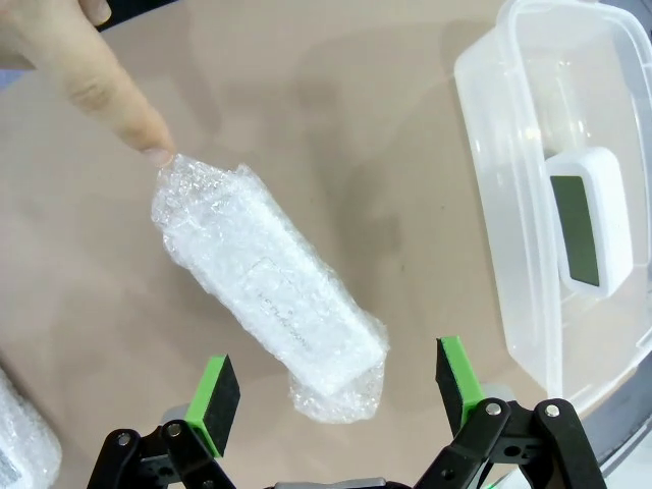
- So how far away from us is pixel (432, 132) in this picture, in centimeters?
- 27.7 centimeters
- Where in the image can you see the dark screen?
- (583, 219)
